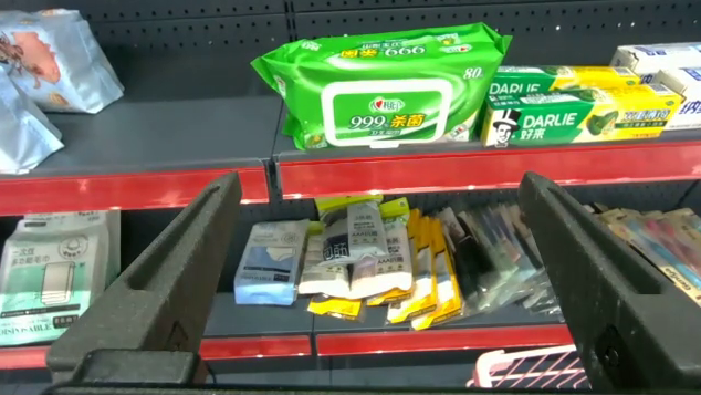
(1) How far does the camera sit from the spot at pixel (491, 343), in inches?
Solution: 25.1
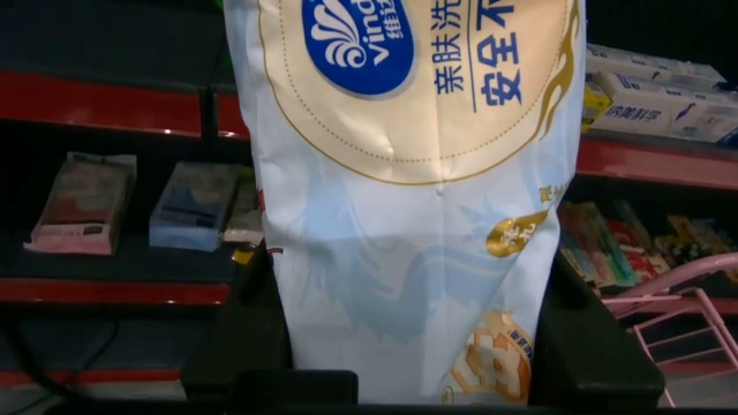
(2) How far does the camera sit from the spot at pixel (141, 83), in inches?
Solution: 13.2
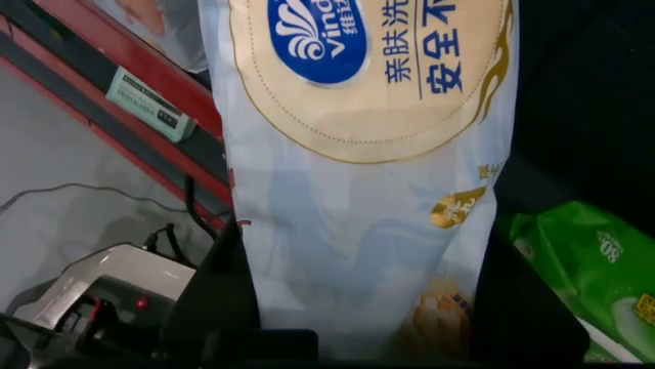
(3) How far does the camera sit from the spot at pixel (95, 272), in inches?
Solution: 35.6
